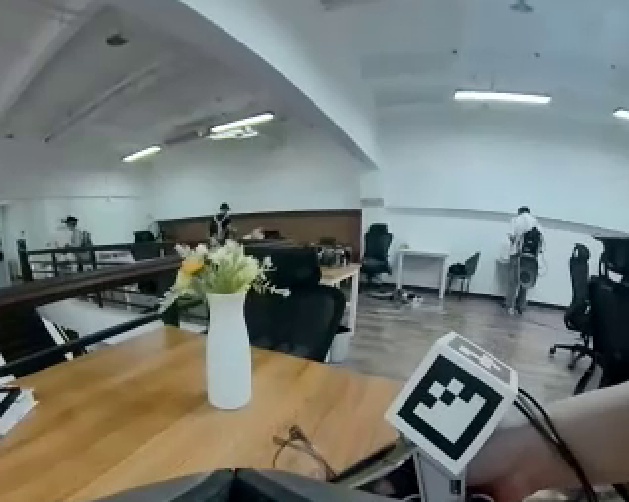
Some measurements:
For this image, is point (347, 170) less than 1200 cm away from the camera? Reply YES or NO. YES.
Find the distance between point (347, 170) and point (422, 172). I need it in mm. 1321 mm.
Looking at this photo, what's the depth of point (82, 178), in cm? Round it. 534 cm.
